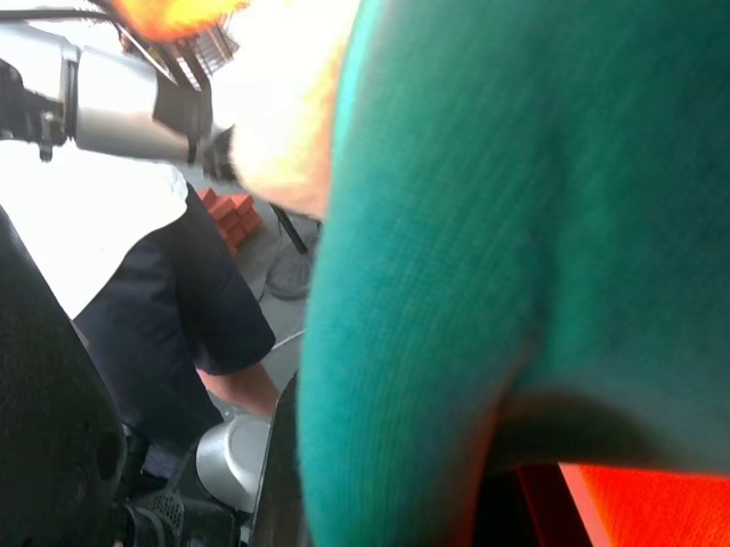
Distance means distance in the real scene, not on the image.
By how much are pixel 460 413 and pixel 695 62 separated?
0.041m

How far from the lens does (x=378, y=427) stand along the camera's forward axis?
0.050 m

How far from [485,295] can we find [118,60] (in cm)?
31.3

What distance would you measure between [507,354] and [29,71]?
308 mm

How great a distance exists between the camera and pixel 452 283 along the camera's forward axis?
4.7 centimetres

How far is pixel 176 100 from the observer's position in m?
0.297

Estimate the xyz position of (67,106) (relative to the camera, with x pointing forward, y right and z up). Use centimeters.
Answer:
(26.3, -17.2, 9.9)

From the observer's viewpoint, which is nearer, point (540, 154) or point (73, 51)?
point (540, 154)

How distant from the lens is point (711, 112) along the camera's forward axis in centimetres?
4.2

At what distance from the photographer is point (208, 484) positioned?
37.1 cm

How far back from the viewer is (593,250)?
47mm

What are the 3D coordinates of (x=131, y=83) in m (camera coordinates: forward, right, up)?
(0.279, -0.142, 0.119)

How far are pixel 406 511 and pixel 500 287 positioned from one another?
0.091 feet

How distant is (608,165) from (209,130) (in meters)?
0.315

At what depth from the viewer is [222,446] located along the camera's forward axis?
385 mm

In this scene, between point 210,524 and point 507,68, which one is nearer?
point 507,68

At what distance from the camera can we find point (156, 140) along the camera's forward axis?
305 mm

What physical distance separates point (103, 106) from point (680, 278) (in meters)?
0.313

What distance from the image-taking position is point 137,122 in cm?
28.8

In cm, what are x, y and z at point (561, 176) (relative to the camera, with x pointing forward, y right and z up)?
(4.6, 2.1, 1.0)
